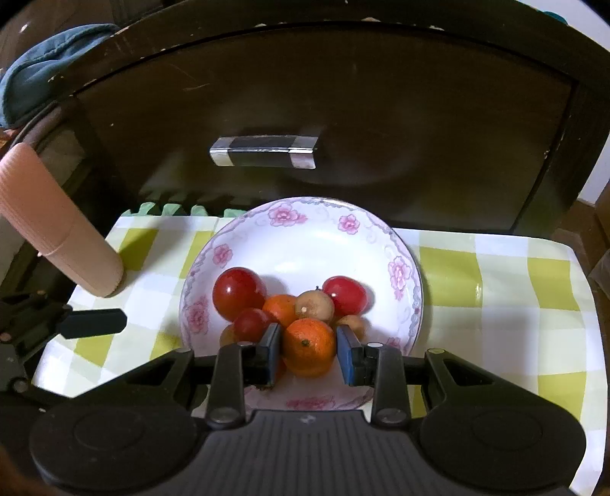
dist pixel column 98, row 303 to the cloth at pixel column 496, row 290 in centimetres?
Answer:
Taking depth into account, pixel column 98, row 303 and the cloth at pixel column 496, row 290 are 41.0 cm apart.
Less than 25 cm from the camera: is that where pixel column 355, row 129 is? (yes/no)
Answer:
Yes
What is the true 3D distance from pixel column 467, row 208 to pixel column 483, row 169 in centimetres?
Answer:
The 3D distance between pixel column 467, row 208 and pixel column 483, row 169 comes to 4.5 cm.
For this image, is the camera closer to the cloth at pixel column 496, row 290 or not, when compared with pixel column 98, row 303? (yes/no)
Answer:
Yes
